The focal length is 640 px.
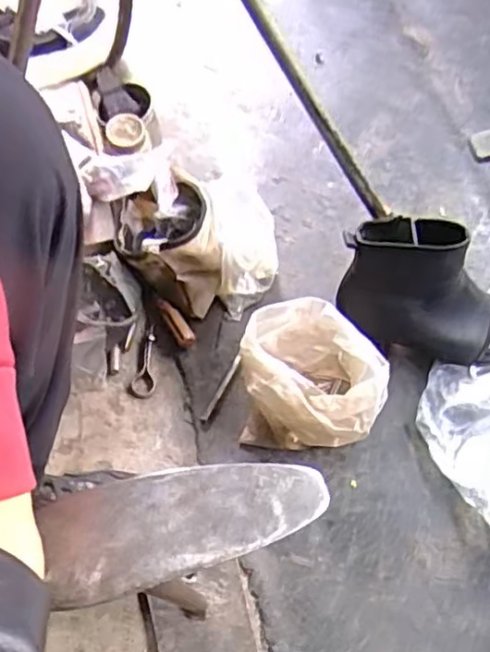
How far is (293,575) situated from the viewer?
59.5 cm

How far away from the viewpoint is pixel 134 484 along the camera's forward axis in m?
0.303

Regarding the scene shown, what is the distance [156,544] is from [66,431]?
439 millimetres

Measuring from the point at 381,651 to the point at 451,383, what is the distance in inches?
11.25

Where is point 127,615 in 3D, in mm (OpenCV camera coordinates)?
(-119, 290, 583)

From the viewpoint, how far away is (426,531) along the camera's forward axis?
0.612 m

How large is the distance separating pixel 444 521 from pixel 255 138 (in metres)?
0.551

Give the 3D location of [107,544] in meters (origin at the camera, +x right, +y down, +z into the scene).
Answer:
(-0.066, 0.106, 0.288)

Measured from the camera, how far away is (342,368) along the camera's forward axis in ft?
2.282

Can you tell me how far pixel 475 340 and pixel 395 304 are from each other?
0.315ft

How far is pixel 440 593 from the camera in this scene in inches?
22.84

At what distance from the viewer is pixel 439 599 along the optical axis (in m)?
0.576

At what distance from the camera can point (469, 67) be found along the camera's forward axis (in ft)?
3.135

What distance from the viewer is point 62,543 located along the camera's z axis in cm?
28.9

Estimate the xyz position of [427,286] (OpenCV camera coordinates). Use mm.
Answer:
(179, -28, 652)

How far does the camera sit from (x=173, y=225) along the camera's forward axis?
0.705 metres

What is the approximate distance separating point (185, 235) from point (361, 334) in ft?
0.681

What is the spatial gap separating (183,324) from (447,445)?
1.028ft
